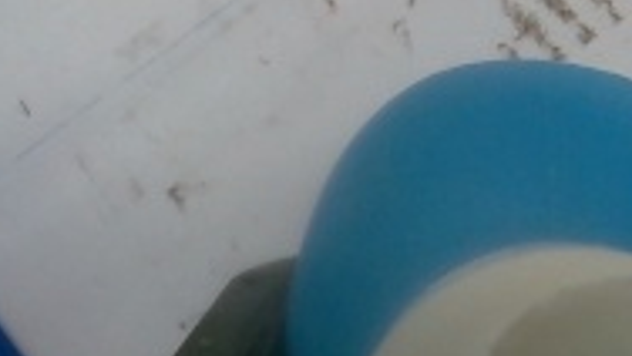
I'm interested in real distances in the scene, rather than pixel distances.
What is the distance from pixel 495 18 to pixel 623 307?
190 millimetres

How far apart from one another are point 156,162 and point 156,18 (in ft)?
0.152

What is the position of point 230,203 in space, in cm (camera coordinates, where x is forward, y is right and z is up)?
(24.7, -2.7, -0.9)

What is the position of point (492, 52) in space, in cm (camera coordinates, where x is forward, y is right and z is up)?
(23.1, 5.6, 4.0)

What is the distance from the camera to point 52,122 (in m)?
0.259

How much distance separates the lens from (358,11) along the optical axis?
0.240m

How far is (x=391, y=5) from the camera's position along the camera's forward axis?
23.8cm

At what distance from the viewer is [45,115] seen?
26.0 centimetres

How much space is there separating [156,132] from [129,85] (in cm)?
1.7

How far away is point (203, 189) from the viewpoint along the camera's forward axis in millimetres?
249

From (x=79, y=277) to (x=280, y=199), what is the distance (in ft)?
0.240

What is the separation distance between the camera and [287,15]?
0.245 m

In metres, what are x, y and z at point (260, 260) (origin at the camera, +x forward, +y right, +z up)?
(0.243, -0.017, -0.027)

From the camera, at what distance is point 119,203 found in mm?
254

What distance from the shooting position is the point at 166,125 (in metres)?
0.252

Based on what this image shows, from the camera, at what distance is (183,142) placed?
25.0cm
